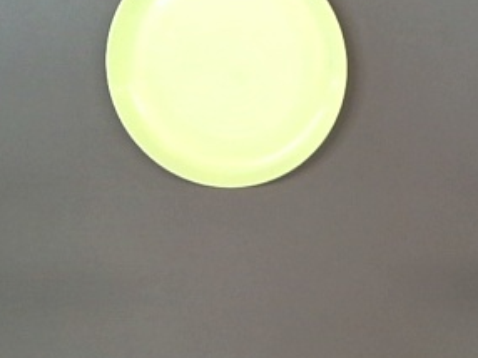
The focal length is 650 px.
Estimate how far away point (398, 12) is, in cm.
49.1
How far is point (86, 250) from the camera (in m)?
0.55
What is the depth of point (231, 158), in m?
0.52
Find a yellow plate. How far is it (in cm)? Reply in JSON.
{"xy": [226, 57], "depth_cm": 50.1}
